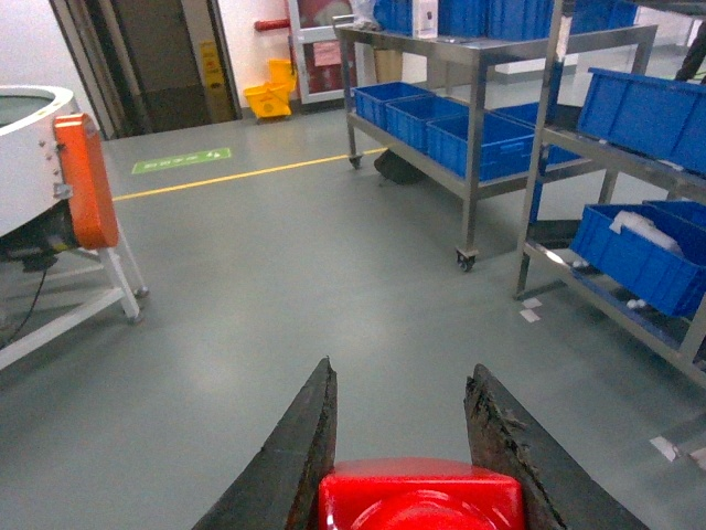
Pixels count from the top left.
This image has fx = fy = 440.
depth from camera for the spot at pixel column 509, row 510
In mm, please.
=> 73 millimetres from the camera.
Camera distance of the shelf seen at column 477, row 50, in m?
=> It's 1.480 metres away.
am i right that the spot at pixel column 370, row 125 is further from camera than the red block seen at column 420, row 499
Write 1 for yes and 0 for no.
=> 1
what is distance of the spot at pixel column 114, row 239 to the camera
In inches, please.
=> 60.5 inches or so.
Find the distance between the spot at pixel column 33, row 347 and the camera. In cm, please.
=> Depth: 152.2 centimetres.
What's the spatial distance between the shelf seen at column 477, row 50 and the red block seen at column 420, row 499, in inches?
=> My estimate is 65.6 inches.
